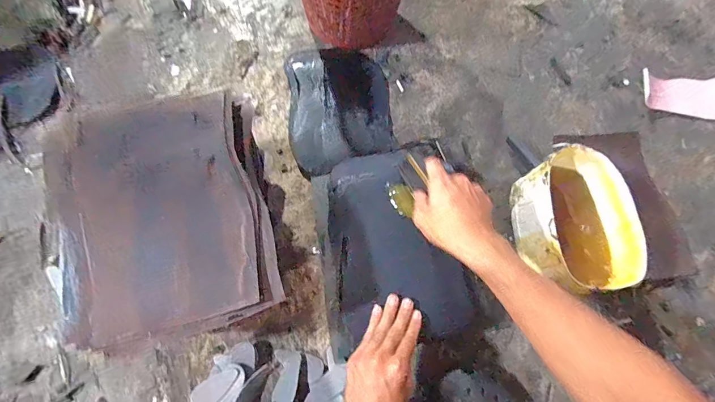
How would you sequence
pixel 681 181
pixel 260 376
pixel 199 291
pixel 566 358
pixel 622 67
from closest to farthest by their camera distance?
1. pixel 566 358
2. pixel 199 291
3. pixel 260 376
4. pixel 681 181
5. pixel 622 67

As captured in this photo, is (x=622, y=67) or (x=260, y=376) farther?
(x=622, y=67)

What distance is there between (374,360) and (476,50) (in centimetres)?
62.4

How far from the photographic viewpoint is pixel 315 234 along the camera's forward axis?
0.602 m

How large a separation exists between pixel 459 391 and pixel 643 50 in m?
0.773

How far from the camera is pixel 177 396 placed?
51.3cm

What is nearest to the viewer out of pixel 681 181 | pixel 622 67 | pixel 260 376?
pixel 260 376

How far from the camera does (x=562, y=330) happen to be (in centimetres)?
33.8

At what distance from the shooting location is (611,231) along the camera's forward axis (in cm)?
53.2

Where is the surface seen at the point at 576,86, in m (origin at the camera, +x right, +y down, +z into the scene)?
(0.429, -0.224, 0.718)

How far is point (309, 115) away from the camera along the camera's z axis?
26.39 inches

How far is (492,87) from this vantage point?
27.72 inches

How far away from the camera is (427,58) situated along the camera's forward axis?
72.2cm

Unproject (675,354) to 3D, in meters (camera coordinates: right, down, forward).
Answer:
(0.486, 0.235, 0.560)

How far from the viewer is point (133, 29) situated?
0.702 meters

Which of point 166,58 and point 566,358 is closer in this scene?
point 566,358

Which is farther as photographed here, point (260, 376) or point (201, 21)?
point (201, 21)

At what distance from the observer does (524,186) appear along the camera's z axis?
0.575m

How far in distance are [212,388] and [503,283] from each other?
1.349 ft

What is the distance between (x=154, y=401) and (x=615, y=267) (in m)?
0.670

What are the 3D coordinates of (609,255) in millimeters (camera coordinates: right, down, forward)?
(369, 79, 536)

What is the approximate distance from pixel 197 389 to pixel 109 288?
0.687ft

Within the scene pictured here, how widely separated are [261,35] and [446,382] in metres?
0.693
